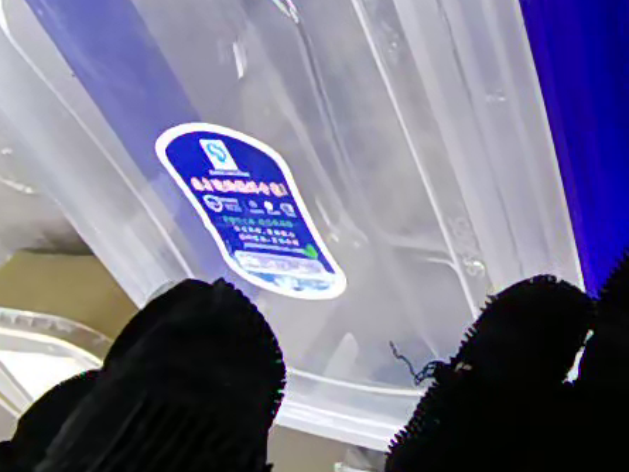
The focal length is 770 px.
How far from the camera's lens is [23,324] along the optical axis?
1.311 feet

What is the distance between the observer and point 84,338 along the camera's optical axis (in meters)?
0.381

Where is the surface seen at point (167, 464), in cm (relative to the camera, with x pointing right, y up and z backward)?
(-1.4, -2.4, -8.7)

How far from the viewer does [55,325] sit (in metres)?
0.389

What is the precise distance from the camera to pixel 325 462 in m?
0.521

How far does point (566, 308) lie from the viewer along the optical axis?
0.122m

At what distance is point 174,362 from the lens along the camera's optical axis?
9.8 centimetres

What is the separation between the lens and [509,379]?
0.116 meters

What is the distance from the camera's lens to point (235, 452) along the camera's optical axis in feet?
0.296

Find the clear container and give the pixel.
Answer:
[209,47]

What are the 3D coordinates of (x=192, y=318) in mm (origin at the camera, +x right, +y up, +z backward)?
(-15, -10, -104)
